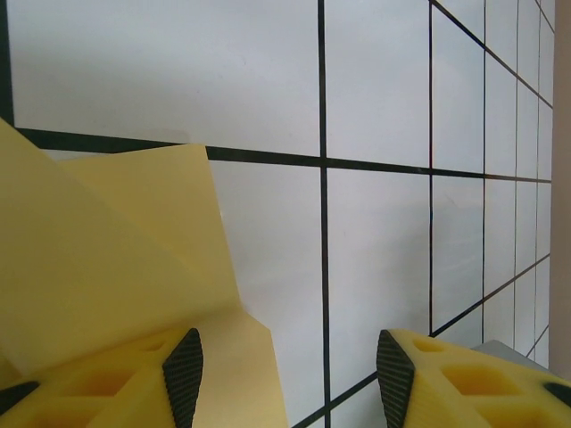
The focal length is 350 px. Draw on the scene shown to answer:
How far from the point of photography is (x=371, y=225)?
0.538 feet

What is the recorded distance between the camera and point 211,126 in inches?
4.06

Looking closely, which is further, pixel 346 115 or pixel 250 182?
pixel 346 115

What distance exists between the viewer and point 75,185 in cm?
7.8

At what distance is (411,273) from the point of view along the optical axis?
0.193 metres

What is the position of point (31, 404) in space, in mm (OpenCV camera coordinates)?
(-41, 31, 57)

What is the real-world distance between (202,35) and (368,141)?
0.291 ft

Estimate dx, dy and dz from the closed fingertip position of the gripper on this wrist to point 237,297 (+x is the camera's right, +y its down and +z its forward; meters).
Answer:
(-0.016, -0.009, 0.016)

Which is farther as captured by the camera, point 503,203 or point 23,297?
point 503,203

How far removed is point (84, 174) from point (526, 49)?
0.450 m

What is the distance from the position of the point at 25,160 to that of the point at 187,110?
0.041m

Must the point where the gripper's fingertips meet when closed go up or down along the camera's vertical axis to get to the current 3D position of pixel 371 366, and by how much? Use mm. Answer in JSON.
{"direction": "down", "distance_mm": 37}

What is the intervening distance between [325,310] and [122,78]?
0.107 meters

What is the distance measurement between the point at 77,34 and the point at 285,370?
0.117 metres

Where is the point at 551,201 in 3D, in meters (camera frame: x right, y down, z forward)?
(0.404, -0.021, 0.527)

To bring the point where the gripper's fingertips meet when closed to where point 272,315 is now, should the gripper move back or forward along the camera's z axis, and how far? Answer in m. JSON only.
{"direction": "forward", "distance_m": 0.028}

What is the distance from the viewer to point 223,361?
10.6 cm

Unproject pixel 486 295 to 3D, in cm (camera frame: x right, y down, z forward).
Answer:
(16.7, 6.6, 28.9)

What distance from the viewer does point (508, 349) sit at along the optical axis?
151mm

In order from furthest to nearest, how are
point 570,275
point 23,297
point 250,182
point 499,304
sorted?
1. point 570,275
2. point 499,304
3. point 250,182
4. point 23,297

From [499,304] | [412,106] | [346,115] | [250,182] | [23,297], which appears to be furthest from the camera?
[499,304]

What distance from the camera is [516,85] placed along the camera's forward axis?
34.0cm

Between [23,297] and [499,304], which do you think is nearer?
[23,297]

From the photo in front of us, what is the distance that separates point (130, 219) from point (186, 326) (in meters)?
0.033

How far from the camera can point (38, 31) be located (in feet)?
0.240

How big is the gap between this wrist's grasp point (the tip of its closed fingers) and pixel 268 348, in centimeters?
2.8

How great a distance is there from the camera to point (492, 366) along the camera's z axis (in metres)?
0.069
